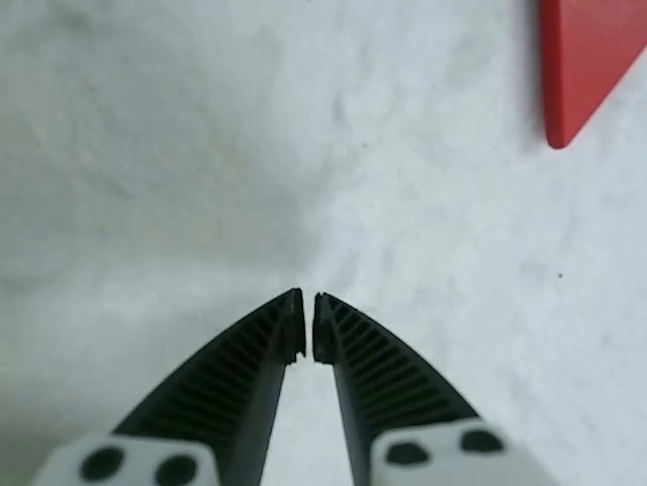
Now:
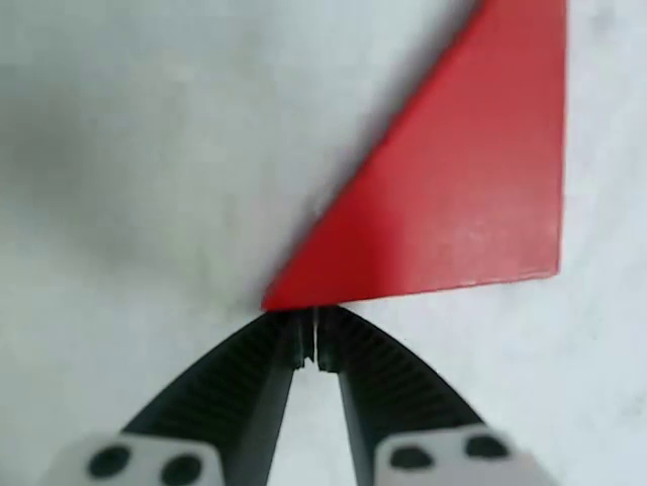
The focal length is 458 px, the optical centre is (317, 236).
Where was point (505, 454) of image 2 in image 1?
on the gripper
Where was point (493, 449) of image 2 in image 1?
on the gripper
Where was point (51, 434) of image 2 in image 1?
[164, 343]
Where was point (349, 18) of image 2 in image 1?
out of view
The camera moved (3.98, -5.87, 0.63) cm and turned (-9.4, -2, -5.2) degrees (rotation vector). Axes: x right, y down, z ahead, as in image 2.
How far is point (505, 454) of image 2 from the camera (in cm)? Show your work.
Match in image 1: it moves with the camera, so can't triangulate
Depth ~ 7.4 cm
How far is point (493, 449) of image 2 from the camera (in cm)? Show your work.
Match in image 1: it moves with the camera, so can't triangulate
Depth ~ 7.5 cm
